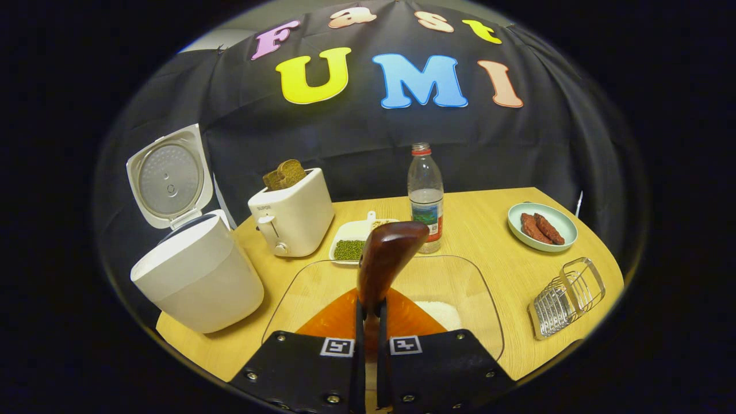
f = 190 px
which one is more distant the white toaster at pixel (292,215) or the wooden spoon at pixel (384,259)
The white toaster.
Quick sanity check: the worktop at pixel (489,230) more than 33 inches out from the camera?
No.
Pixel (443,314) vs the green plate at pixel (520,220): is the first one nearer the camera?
Yes.
